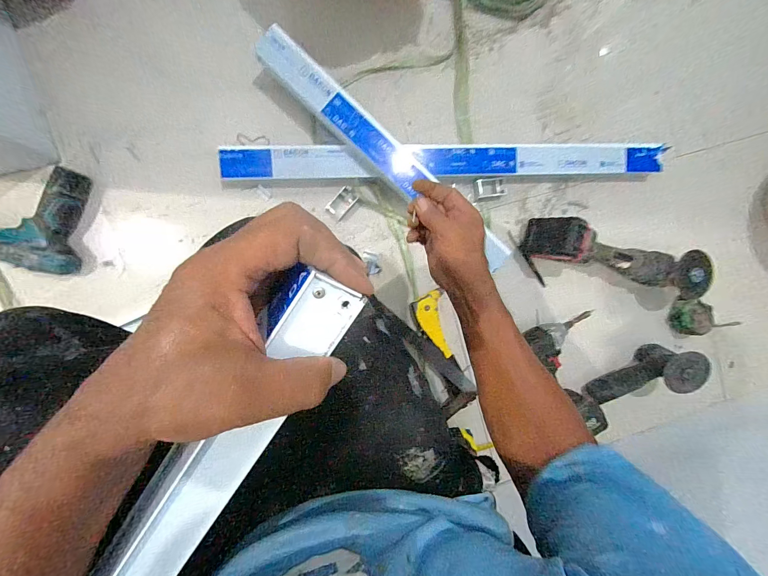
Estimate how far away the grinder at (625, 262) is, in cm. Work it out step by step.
Opposite edges: (518, 244), (714, 268)
True span ~ 41.0 cm
Apparent span = sqrt((714 - 518)**2 + (268 - 244)**2) = 197 px
Focal length ~ 330 px
Distance from the camera = focal length * true span / apparent span = 330 * 41.0 / 197 = 68.7 cm
